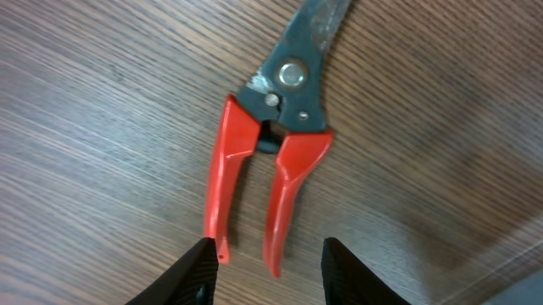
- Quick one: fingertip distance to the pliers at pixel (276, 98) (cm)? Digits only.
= 6.3
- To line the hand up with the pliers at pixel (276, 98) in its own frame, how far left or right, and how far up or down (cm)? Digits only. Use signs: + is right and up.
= 0.3, 4.1
